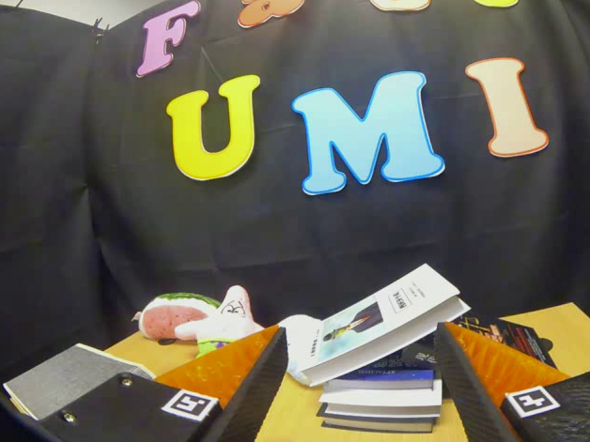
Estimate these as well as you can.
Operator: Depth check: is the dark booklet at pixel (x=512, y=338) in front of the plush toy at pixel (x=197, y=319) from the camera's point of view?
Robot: yes
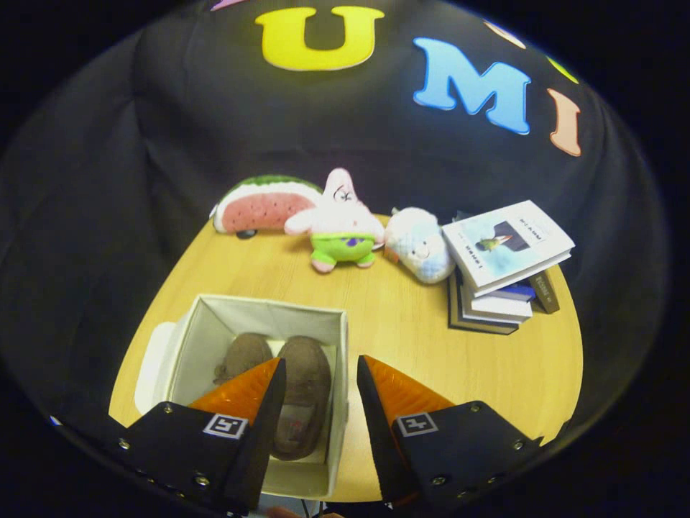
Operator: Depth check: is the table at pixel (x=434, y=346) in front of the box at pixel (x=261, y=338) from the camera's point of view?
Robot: no
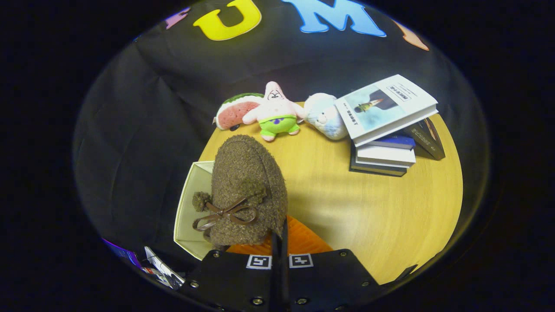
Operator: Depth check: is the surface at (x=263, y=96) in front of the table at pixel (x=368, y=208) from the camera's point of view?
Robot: no
